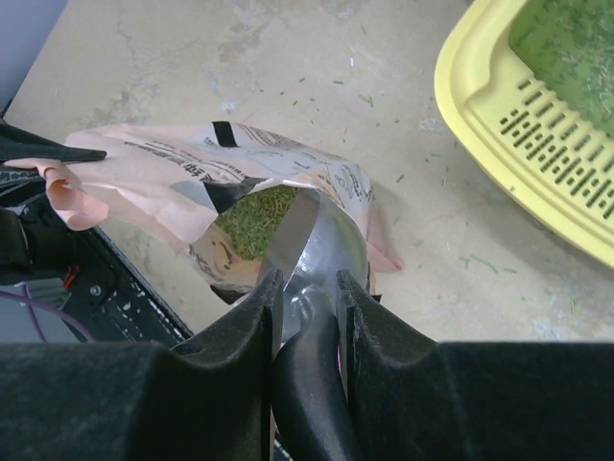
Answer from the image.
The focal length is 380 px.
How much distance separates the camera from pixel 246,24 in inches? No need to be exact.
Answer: 18 in
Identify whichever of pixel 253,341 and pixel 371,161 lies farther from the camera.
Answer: pixel 371,161
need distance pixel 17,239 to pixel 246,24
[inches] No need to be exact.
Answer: 15 in
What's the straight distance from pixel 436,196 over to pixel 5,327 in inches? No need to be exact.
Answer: 26 in
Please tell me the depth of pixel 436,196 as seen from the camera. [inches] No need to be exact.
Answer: 15 in
